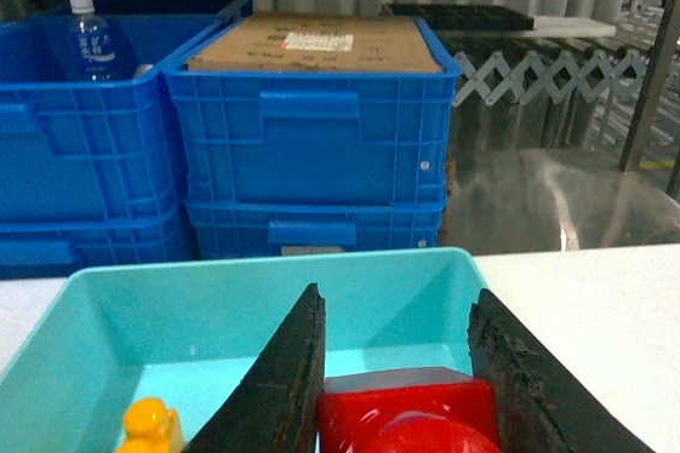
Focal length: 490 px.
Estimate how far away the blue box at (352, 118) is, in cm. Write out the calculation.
Physical span ≈ 29.1 cm
Endpoints: (184, 135), (450, 109)
Span in pixels = √((450 − 184)² + (135 − 109)²) = 267 px
Distance from the camera = focal length × physical span ÷ span in pixels = 490 × 29.1 ÷ 267 = 53.4 cm
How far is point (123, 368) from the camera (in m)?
0.412
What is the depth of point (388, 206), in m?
0.572
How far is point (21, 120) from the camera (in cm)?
46.1
